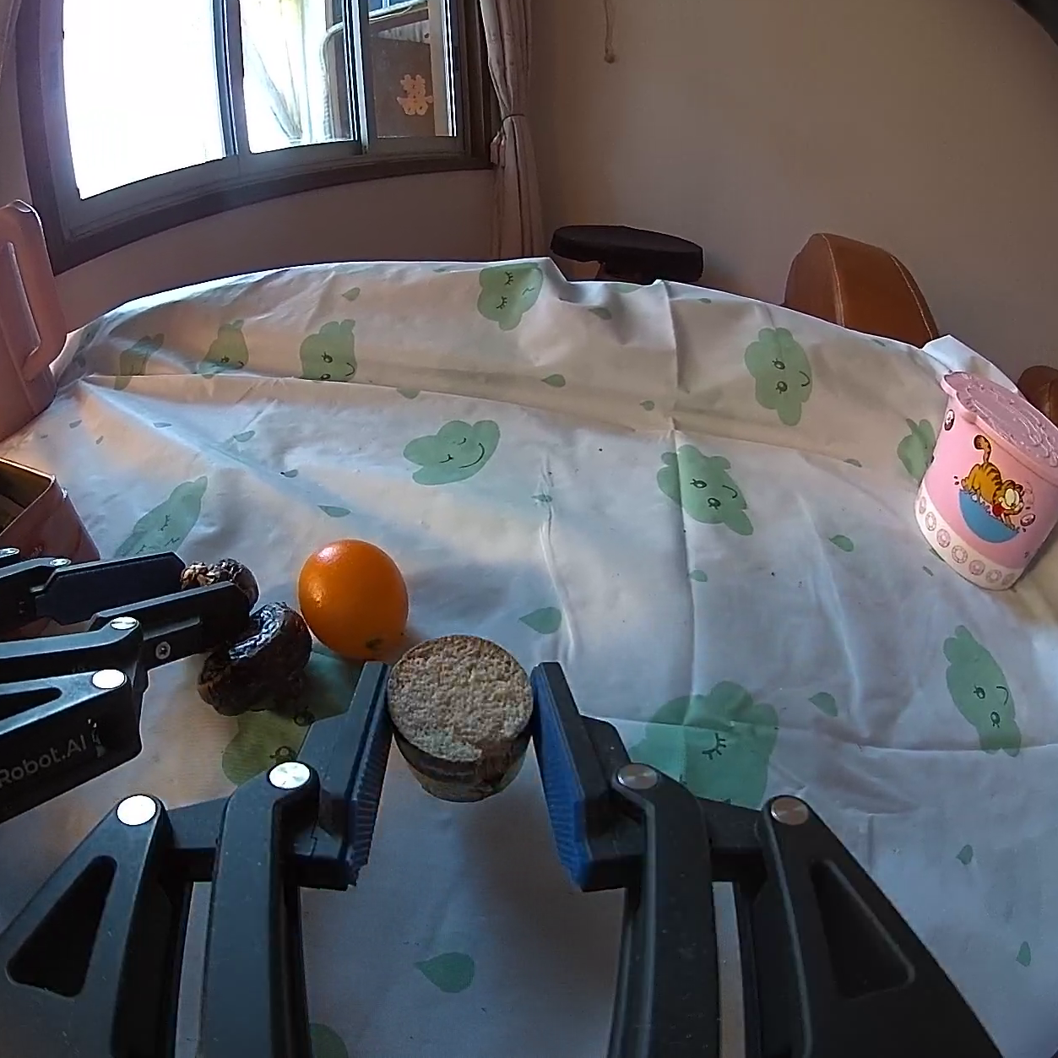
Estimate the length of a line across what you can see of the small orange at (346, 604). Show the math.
Actual size: about 3.3 cm
Endpoints: (310, 627), (399, 572)
Apparent size = sqrt((399 - 310)^2 + (627 - 572)^2) = 105 px
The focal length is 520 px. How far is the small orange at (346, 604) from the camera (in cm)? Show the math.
Depth = focal length * actual size / apparent size = 520 * 3.3 / 105 = 16.3 cm
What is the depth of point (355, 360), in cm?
31.6
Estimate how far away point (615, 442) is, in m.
0.256
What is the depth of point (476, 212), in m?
1.854
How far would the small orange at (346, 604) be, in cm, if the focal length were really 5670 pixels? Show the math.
Depth = focal length * actual size / apparent size = 5670 * 3.3 / 105 = 178.2 cm
